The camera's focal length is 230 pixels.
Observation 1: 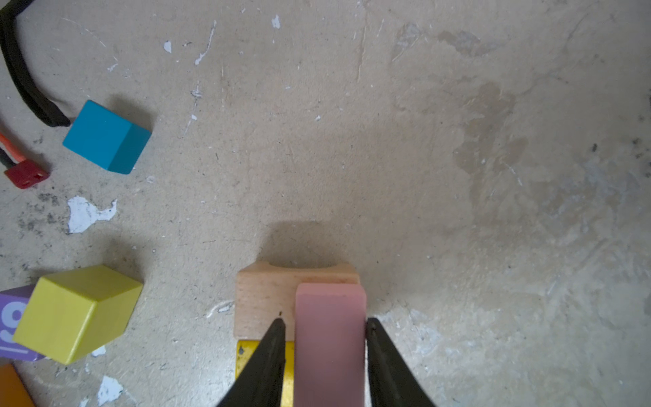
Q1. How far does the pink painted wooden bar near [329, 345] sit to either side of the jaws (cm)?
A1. right 0.3cm

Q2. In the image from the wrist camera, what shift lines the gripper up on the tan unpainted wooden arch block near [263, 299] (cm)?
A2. left 2.7cm, then up 0.0cm

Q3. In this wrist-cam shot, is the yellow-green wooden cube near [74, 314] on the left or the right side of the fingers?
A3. left

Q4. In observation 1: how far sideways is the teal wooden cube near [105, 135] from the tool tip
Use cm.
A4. left 12.1cm

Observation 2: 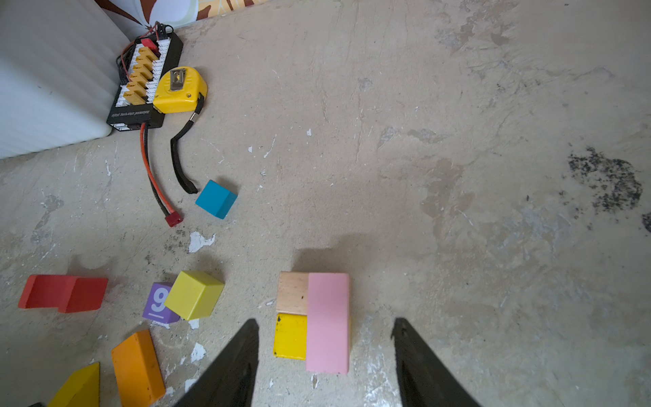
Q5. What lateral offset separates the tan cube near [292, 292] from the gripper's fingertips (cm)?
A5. left 2.4cm

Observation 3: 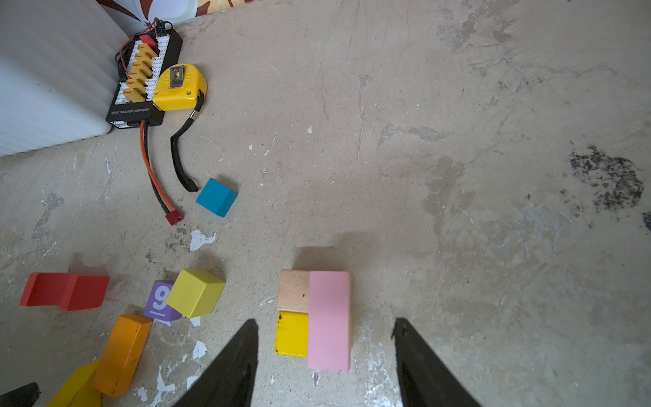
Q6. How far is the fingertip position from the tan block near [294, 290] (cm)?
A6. about 9.5cm

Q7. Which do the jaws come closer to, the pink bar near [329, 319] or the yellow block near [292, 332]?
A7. the pink bar

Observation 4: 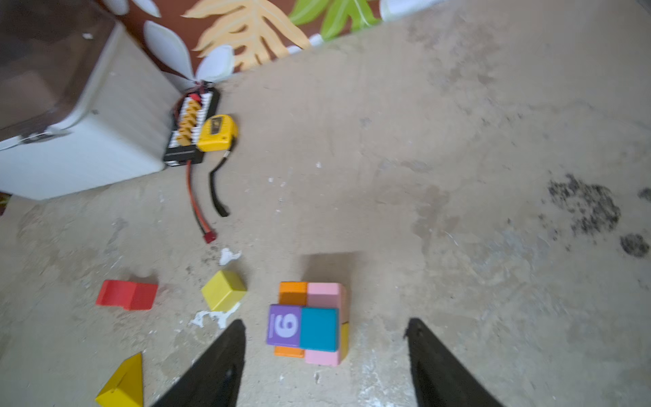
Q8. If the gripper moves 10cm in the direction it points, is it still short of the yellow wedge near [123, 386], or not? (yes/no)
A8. no

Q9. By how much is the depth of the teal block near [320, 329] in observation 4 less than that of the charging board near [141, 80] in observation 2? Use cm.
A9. 12.1cm

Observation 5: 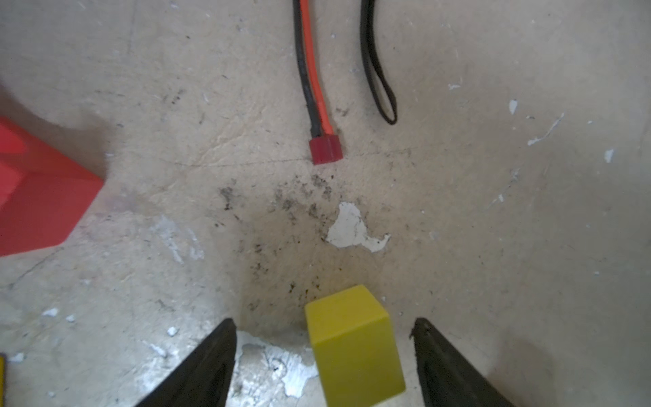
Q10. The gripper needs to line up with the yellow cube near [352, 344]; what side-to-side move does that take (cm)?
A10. right 1.1cm

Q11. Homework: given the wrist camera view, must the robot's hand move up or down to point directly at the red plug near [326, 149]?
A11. up

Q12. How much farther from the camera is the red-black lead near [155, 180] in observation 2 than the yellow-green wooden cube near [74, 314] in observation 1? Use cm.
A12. 17.1cm

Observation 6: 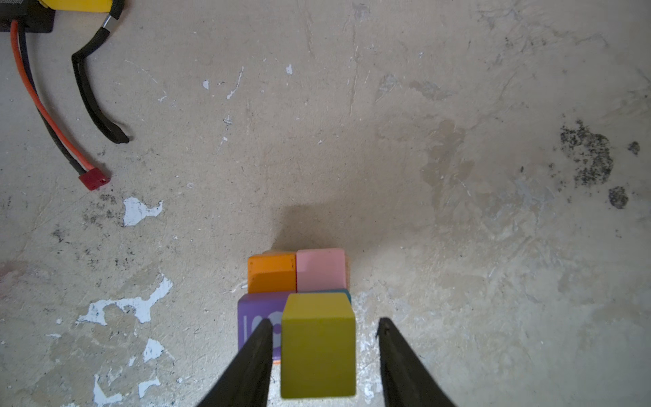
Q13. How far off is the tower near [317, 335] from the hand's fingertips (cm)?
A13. about 1.2cm

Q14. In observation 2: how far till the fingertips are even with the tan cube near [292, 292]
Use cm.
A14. about 7.3cm

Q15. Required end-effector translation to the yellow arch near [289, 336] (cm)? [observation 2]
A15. left 2.6cm, then down 7.8cm, then forward 5.2cm

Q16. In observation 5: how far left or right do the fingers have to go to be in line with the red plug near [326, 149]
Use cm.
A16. right 0.2cm

